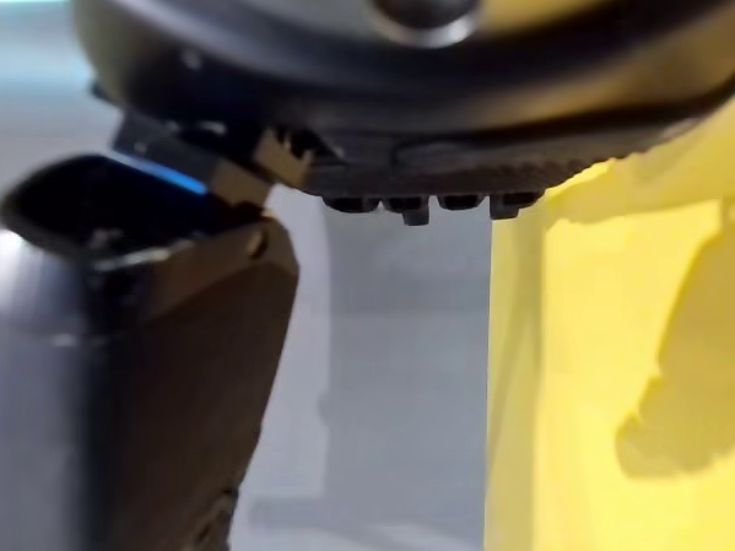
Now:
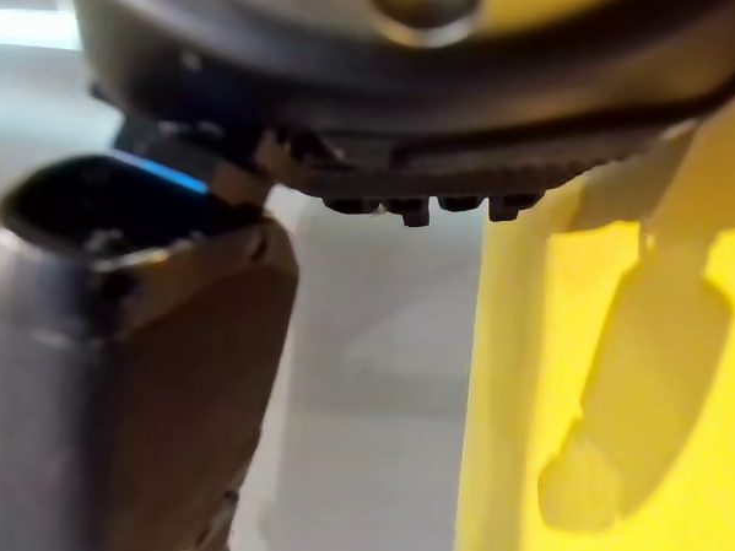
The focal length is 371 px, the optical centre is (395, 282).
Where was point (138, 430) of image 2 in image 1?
on the gripper
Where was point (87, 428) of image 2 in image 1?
on the gripper
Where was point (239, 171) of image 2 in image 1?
on the gripper
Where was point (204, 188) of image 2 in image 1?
on the gripper
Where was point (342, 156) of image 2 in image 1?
on the gripper
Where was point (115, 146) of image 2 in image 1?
on the gripper
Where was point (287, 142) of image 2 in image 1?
on the gripper
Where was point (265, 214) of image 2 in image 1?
on the gripper
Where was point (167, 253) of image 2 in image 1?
on the gripper
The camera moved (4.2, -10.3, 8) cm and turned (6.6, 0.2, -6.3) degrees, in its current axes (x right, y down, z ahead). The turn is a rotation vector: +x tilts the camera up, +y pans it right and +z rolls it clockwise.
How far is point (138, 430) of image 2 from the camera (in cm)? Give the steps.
Match in image 1: it moves with the camera, so can't triangulate
Depth by eye ≈ 4.6 cm
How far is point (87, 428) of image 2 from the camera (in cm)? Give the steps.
Match in image 1: it moves with the camera, so can't triangulate
Depth by eye ≈ 4.1 cm
